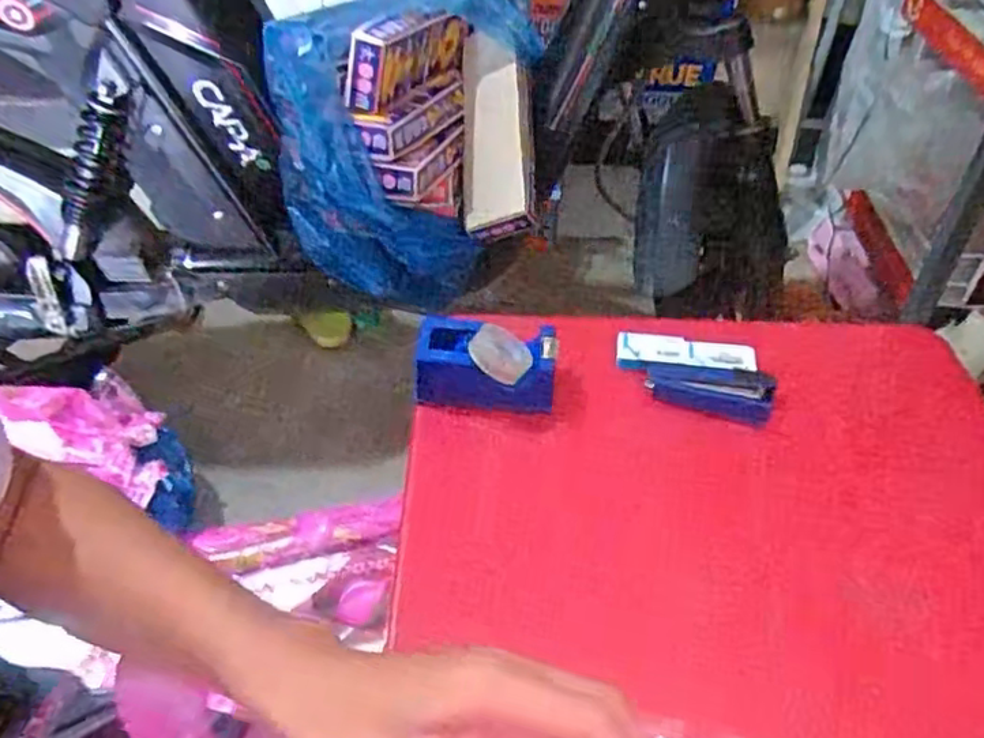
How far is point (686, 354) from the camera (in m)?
0.605
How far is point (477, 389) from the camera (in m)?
0.549
